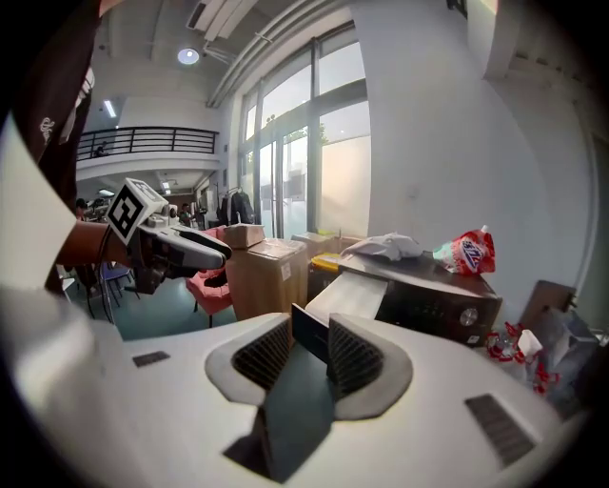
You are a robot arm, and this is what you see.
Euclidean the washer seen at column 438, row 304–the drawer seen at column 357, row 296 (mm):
265
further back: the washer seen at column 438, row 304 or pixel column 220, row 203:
pixel column 220, row 203
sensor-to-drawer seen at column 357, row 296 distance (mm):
412
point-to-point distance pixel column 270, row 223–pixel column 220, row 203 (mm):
1670
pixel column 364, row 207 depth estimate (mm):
1639
